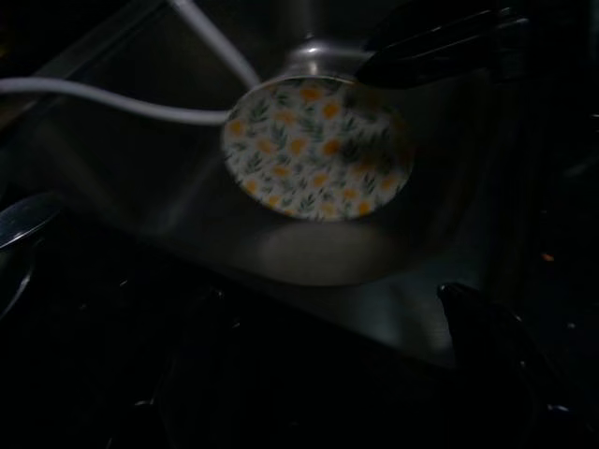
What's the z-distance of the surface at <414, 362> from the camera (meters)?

0.122

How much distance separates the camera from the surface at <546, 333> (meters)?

0.121

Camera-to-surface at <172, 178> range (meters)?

0.417

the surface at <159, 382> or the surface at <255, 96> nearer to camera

surface at <159, 382>

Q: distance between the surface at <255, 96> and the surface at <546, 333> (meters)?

0.227

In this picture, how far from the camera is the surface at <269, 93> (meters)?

0.269

